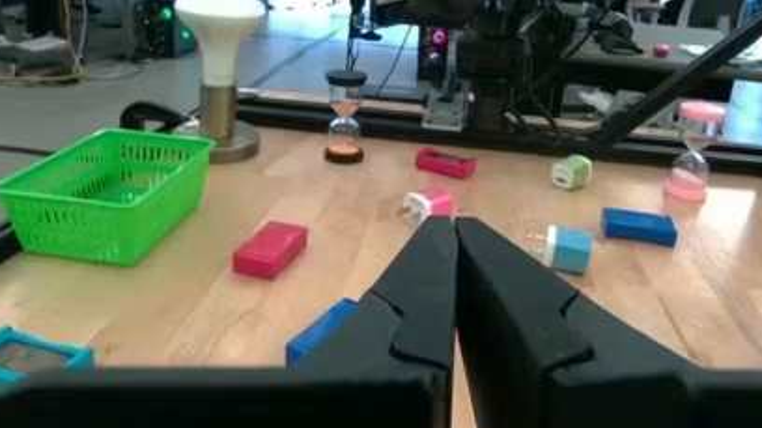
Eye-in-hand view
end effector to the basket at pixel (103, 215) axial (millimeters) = 279
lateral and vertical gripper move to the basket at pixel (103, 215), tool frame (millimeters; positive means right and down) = [-214, 144]
